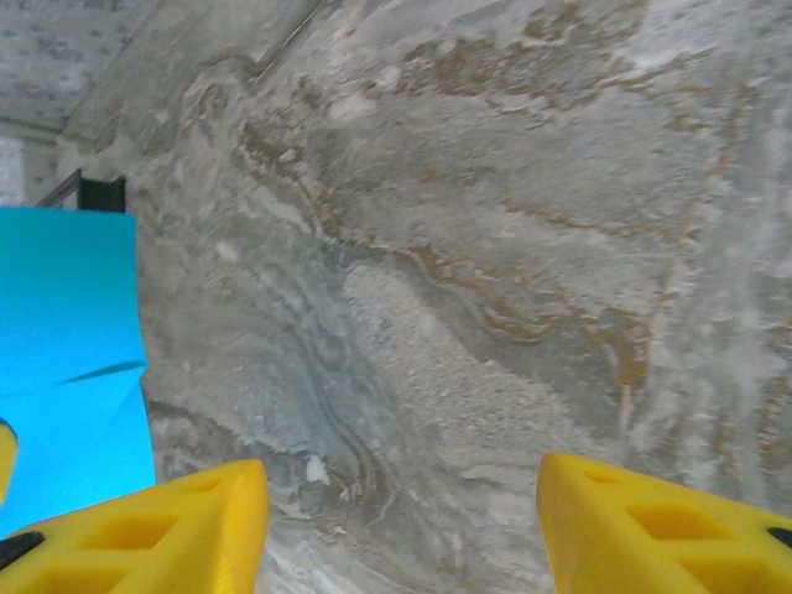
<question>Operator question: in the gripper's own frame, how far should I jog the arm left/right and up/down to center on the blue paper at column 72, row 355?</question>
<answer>Left: 0.194m, down: 0.081m.</answer>
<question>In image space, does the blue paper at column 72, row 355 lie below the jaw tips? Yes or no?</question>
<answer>No.</answer>
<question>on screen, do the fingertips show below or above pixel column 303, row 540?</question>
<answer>Above.</answer>
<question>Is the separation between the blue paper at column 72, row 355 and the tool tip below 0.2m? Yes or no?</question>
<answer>No.</answer>
